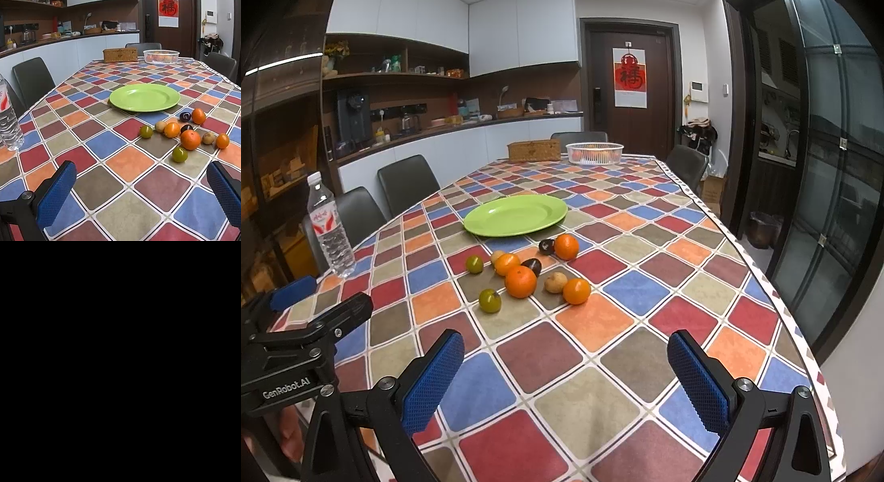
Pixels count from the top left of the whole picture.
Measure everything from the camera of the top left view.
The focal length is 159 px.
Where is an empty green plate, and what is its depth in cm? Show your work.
Location: (145, 97)
Opposite edges: (108, 98), (180, 96)
Span in the image = √((180 − 108)² + (98 − 96)²) = 72 px
Real span ≈ 22.5 cm
Depth = focal length × real span ÷ span in the image = 159 × 22.5 ÷ 72 = 49.7 cm
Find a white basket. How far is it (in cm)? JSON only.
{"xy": [161, 57], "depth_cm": 100.3}
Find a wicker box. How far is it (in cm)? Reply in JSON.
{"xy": [119, 55], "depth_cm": 110.2}
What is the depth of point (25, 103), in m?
0.882
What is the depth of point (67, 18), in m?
1.962
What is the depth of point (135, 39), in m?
2.001
